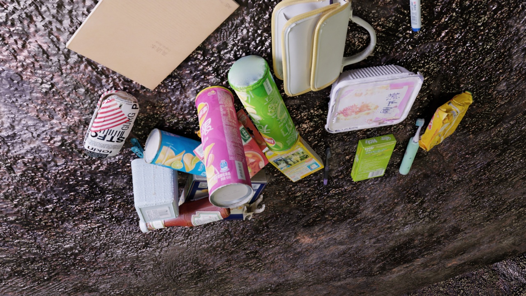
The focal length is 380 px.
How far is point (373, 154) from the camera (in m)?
0.941
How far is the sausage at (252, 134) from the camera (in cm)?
77.7
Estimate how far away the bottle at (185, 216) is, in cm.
86.2
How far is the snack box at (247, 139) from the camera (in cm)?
73.7
